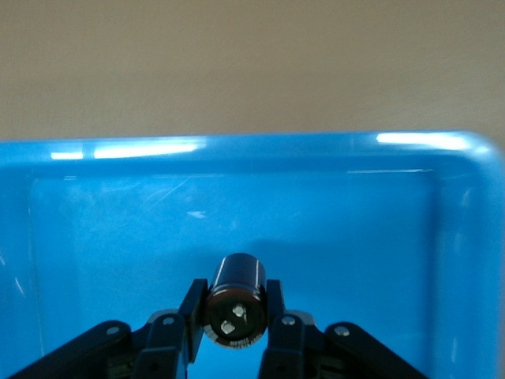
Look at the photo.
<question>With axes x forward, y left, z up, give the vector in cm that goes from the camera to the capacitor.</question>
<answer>(13.3, 0.8, -4.8)</answer>
